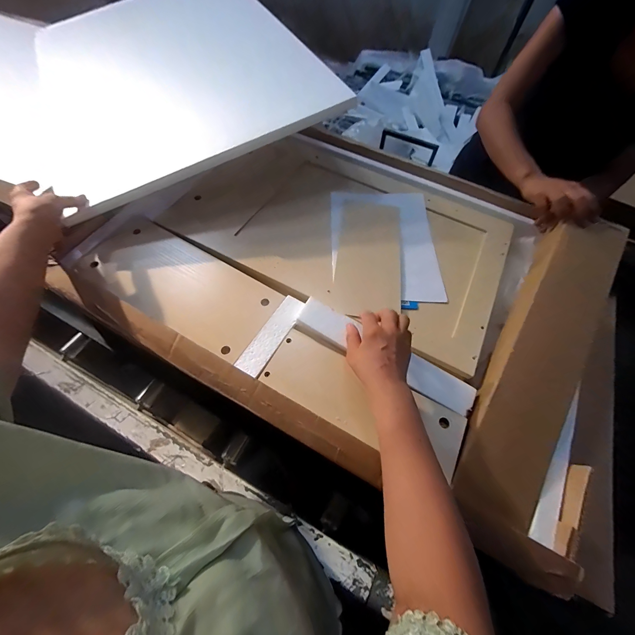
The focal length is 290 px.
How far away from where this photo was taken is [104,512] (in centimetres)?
21.9

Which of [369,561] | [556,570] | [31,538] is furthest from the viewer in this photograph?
[369,561]

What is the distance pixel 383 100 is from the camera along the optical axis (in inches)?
76.88

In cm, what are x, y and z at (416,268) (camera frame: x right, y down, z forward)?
(19.3, -9.6, 56.3)

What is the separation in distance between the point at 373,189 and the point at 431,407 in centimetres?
48.5

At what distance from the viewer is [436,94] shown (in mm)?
1863

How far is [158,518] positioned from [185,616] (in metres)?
0.07

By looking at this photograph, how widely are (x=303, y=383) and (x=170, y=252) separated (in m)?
0.35

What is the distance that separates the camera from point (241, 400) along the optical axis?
398 mm

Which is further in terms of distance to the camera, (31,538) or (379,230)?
(379,230)

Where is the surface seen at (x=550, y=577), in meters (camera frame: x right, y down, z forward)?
(0.261, 0.291, 0.322)

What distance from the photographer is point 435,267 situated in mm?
570

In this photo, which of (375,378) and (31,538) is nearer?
(31,538)

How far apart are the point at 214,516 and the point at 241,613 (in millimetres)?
70

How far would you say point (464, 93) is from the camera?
1829mm

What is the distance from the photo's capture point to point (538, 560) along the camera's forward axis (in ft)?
1.09

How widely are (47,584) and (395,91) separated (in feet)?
8.26

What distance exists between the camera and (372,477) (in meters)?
0.36

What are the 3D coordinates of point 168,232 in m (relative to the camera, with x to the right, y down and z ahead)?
(-0.291, -0.166, 0.562)

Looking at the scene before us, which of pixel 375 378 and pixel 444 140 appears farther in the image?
pixel 444 140

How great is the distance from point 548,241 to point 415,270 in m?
0.24

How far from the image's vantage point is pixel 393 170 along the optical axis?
2.249ft

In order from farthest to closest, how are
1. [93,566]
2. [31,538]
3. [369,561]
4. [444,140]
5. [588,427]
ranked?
[444,140] → [588,427] → [369,561] → [93,566] → [31,538]
